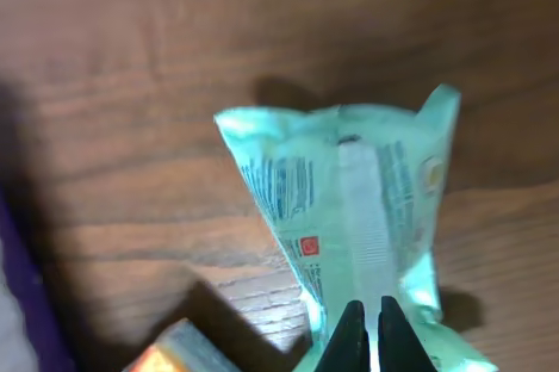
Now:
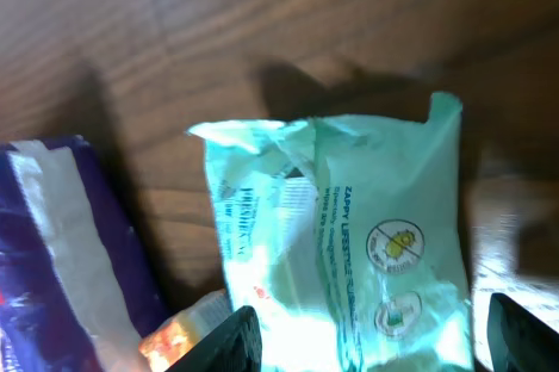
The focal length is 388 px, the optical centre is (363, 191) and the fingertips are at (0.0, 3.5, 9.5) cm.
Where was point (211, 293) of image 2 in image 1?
[172, 324]
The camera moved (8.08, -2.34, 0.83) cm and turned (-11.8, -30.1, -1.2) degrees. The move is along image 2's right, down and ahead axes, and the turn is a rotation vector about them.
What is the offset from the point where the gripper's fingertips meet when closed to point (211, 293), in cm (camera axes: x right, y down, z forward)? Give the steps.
Match in image 1: (172, 324)
Lens distortion: small
Without the rotation = (172, 324) rotated by (11.8, 30.1, 1.2) degrees = (392, 228)
Shift in x = 392 - 211 = 181 px
Pixels from centre = 392 - 363 = 29 px
Depth = (focal length × move right - pixels from centre × move ahead) / shift = (388 × 8.08 - 29 × 0.83) / 181 = (3135.04 - 24.07) / 181 = 3110.97 / 181 = 17.2 cm
Right of the camera = (x - centre x) × depth / focal length = (211 - 363) × 17.2 / 388 = -6.7 cm
Down from the camera = (y - centre y) × depth / focal length = (293 - 191) × 17.2 / 388 = 4.5 cm
From the fingertips = (right, down, depth) - fingertips = (-6.7, 4.5, 17.2) - (0.0, 3.5, 9.5) = (-6.7, 1.0, 7.7) cm
Between the fingers? no
